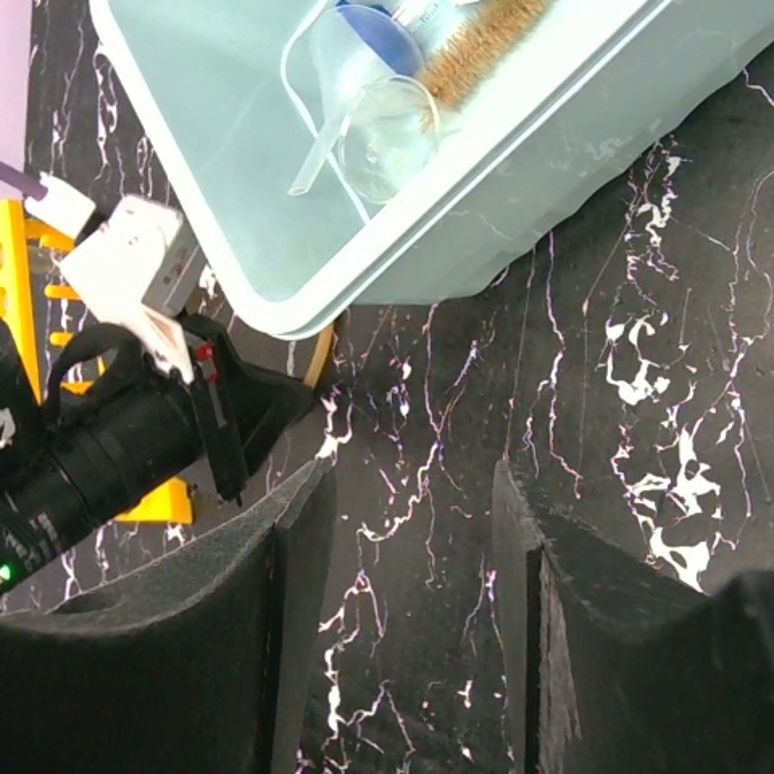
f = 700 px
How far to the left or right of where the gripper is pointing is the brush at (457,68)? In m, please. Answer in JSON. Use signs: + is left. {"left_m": -0.017}
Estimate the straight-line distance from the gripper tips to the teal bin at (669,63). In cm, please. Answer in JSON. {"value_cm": 18.7}
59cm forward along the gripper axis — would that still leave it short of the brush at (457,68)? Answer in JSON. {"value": false}
